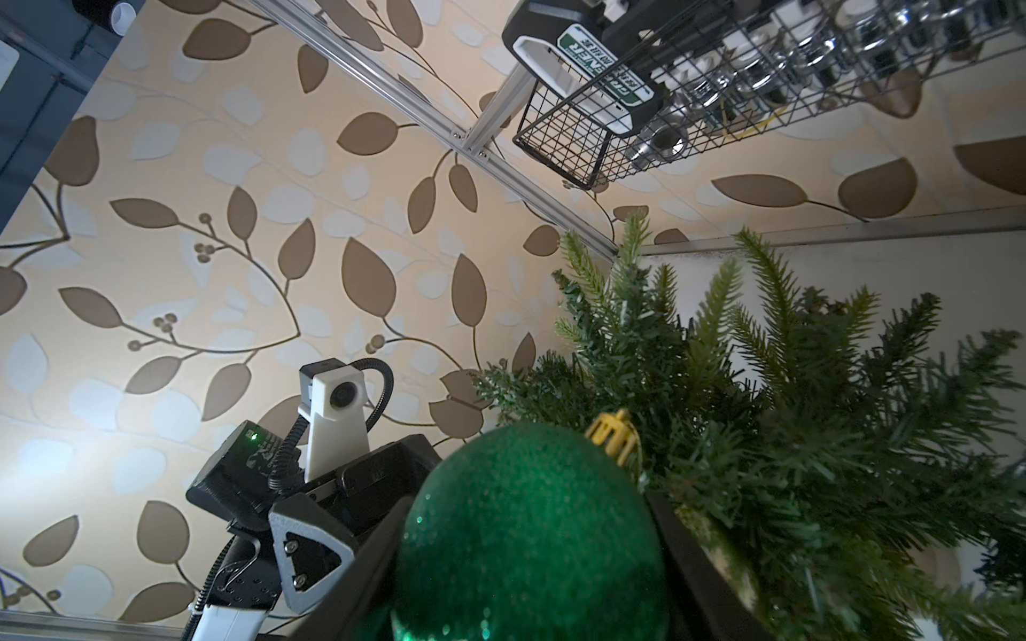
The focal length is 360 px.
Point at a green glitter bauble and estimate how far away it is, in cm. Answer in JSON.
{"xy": [529, 557], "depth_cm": 6.9}
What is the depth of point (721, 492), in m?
0.126
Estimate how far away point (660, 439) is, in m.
0.154
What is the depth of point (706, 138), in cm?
23.6
